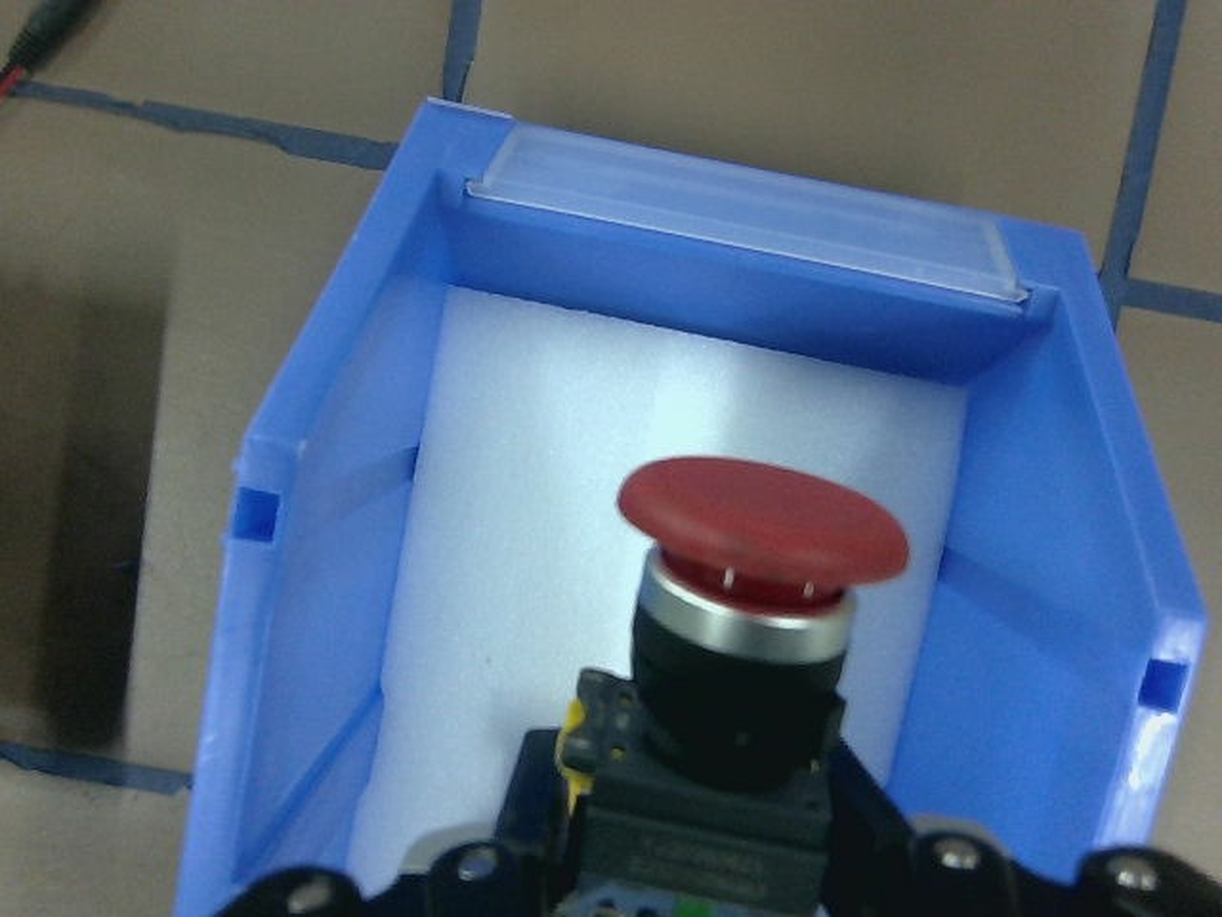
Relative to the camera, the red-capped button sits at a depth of 12.4 cm.
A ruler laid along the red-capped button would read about 4.3 cm.
